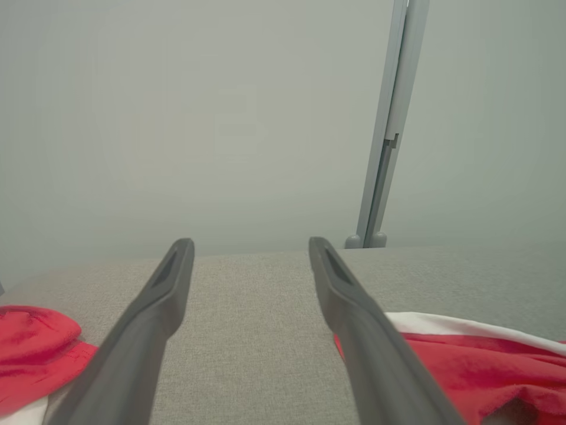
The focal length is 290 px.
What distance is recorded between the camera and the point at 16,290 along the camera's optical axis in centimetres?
37.6

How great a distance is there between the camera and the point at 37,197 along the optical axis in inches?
23.55

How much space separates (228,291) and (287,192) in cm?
38.9

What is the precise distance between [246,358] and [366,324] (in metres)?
0.229

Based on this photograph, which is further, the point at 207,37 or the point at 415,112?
the point at 415,112

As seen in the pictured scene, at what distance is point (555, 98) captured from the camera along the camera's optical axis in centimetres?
72.5

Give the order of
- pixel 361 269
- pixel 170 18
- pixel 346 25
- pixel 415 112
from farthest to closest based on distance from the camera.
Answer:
pixel 415 112 → pixel 346 25 → pixel 170 18 → pixel 361 269

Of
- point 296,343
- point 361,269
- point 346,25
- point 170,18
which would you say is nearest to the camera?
point 296,343

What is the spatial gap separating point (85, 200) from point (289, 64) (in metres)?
0.537

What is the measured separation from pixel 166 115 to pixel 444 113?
2.036ft

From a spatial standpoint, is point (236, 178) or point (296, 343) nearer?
point (296, 343)

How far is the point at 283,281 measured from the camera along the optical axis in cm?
38.6

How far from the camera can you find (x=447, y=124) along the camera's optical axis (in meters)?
0.713

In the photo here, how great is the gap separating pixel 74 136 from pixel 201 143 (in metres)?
0.264

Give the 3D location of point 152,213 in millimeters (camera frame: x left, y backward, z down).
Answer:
(310, -667, 3)

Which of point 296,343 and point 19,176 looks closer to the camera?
point 296,343

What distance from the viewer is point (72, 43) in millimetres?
509

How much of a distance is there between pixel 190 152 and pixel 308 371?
1.697 feet

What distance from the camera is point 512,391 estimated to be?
0.197 metres

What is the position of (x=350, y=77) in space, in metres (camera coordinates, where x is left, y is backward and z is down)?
(-0.141, -0.632, -0.284)

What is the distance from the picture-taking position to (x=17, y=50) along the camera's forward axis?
49.0 centimetres

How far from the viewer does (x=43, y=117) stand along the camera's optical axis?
0.543m

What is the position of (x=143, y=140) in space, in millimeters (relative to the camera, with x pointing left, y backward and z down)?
(297, -602, -154)
